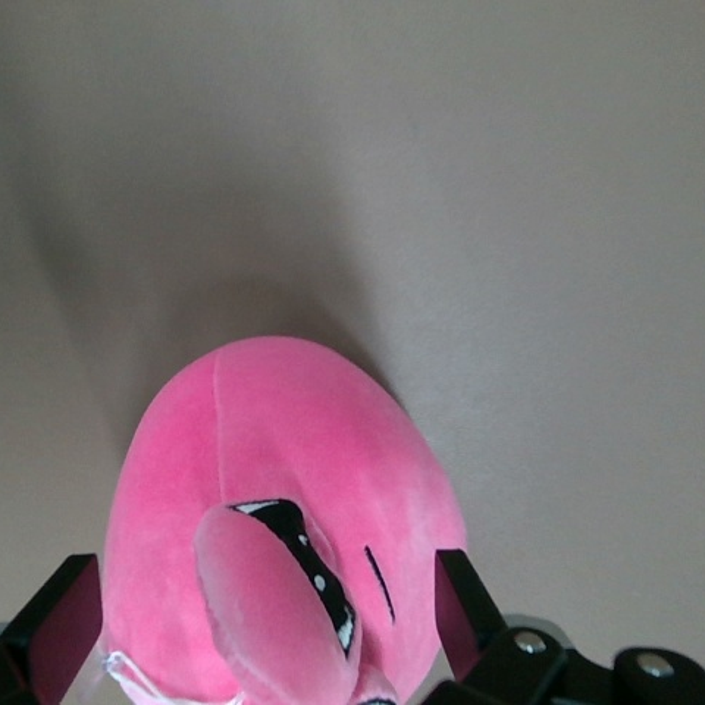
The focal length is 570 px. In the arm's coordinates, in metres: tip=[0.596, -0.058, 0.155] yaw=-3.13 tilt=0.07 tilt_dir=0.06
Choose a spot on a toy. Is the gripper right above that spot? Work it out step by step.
Toy: at (273, 441)
Where the gripper would land: (268, 561)
Gap right in the image ≈ -0.003 m
Gap up in the image ≈ 0.024 m
Image right, in the arm's axes = (cos(yaw), sin(yaw)) = (cos(-3.13), sin(-3.13)) = (-1.000, -0.012)
Image up, in the arm's axes = (-sin(yaw), cos(yaw)) = (0.012, -1.000)
Move = gap right × image right + gap up × image up = -0.003 × (-1.000, -0.012) + 0.024 × (0.012, -1.000) = (0.003, -0.024) m
Goal = tip + move = (0.596, -0.058) + (0.003, -0.024) = (0.599, -0.082) m
Distance to move = √(0.003² + (-0.024)²) = 0.024 m
Lined up (within 0.02 m)? 0.024 ≥ 0.02, so no
